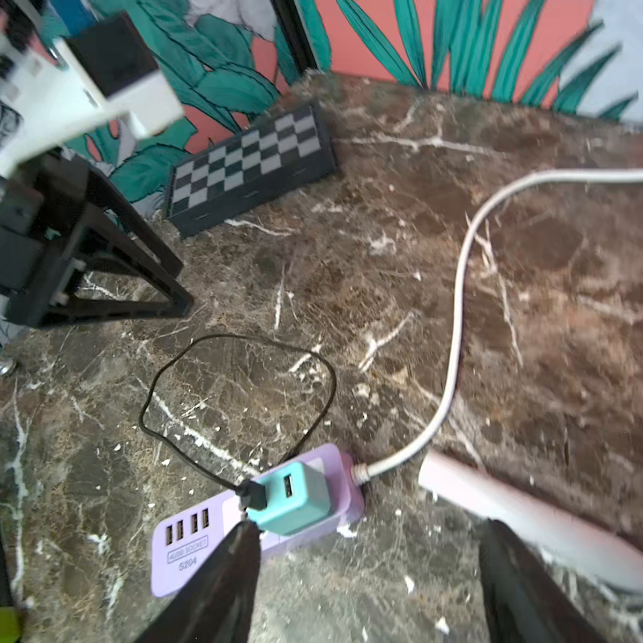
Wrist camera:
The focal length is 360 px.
- If the purple power strip at (x=182, y=547) were pulled directly toward the teal adapter at (x=297, y=485), would it move to the right or left in the image?
- Right.
- Poking the purple power strip at (x=182, y=547) so it drifts toward the teal adapter at (x=297, y=485): left or right side, as the camera sees it?
- Left.
